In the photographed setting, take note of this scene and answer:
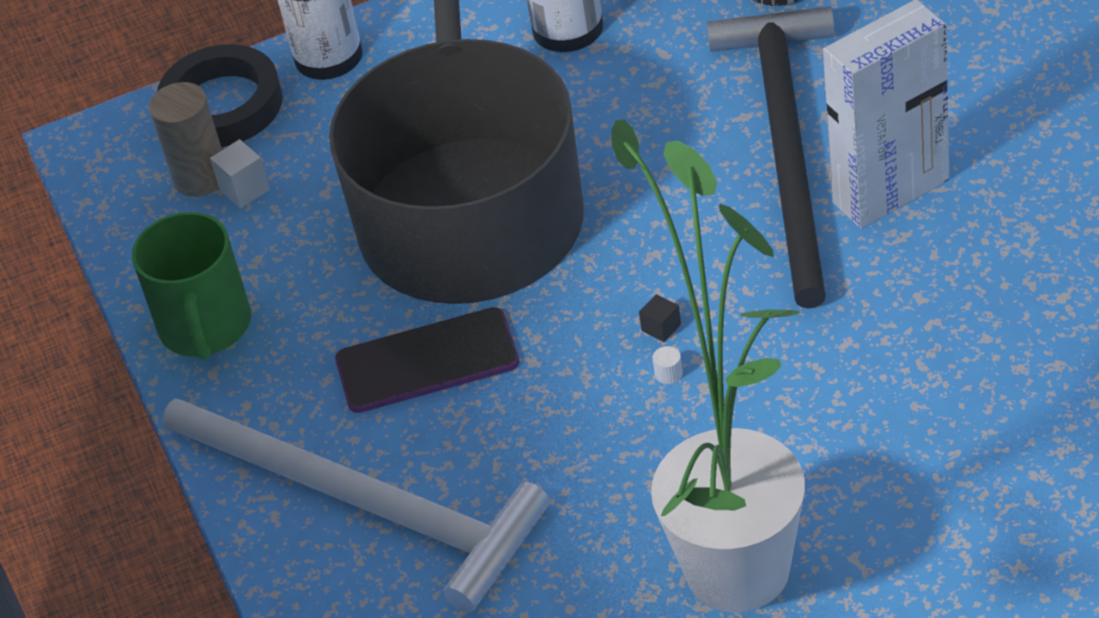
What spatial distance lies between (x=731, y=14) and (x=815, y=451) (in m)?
0.514

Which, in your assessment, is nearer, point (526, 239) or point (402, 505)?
point (402, 505)

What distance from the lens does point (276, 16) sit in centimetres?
356.3

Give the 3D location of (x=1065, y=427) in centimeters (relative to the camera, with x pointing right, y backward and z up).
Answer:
(39.3, -201.0, -9.0)

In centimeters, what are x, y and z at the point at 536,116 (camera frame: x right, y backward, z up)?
(-1.1, -225.1, 16.4)

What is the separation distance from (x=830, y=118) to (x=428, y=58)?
13.78 inches

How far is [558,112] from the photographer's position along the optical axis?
2.211 meters

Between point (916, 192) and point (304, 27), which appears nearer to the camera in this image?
point (916, 192)

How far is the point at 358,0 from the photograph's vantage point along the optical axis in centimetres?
356.5

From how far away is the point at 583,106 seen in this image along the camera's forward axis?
231.7 cm

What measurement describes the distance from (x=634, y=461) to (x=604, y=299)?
0.174m

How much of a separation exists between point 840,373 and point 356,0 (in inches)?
64.45

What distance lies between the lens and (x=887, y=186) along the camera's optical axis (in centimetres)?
216.0

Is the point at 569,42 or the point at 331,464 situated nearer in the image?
the point at 331,464

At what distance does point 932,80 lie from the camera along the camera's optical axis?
210.8 centimetres

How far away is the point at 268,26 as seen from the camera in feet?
11.653

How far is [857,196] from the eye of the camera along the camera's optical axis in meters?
2.150
